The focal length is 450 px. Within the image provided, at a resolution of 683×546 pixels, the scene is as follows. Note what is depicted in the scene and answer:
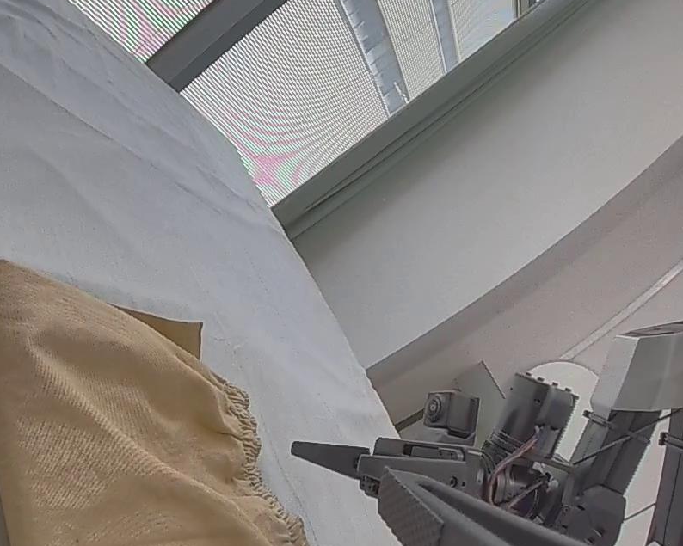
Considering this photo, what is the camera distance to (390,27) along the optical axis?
1.704 metres

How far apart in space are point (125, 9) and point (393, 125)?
1.306 m

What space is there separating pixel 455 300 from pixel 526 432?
1769 millimetres

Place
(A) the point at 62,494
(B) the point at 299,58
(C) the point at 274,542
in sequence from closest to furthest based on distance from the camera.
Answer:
(A) the point at 62,494 < (C) the point at 274,542 < (B) the point at 299,58

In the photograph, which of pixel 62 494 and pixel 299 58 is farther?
pixel 299 58

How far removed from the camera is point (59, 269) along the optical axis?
27.7 centimetres

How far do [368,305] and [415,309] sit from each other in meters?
0.215

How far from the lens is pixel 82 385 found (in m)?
0.201

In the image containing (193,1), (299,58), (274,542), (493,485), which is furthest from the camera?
(299,58)

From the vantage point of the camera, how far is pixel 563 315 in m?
2.631

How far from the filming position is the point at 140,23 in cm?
117.0

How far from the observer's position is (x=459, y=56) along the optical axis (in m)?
2.096

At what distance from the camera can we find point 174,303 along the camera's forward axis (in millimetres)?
421

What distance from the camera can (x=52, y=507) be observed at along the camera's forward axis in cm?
14.8

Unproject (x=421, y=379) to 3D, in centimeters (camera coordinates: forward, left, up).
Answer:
(263.0, -47.3, -59.6)

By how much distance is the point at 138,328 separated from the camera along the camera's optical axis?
10.67 inches

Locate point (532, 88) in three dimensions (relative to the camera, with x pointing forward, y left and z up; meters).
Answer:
(2.142, -0.972, 0.857)

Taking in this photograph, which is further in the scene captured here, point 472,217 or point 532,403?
point 472,217

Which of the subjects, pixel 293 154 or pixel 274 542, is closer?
pixel 274 542

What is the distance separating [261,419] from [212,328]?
4.37 inches

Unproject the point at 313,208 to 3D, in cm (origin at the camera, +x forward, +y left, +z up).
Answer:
(218.5, 12.7, 30.9)

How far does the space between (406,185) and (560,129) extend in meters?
0.782

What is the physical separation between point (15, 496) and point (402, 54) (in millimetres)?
2047
